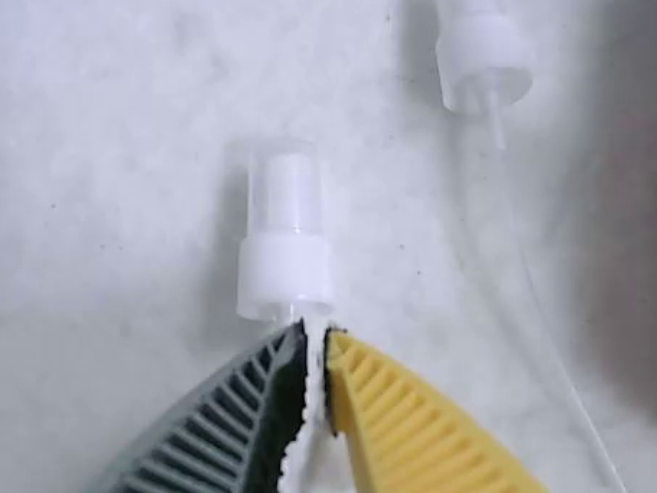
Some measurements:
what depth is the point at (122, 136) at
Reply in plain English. Measured from the camera, the point at (122, 136) is 17.5 centimeters away.
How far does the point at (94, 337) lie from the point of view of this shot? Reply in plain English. The camera sees the point at (94, 337) at a depth of 16.0 centimeters.
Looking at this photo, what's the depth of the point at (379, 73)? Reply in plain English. The photo places the point at (379, 73) at a depth of 18.4 centimeters.
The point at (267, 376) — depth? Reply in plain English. The distance between the lens and the point at (267, 376) is 11.2 centimeters.
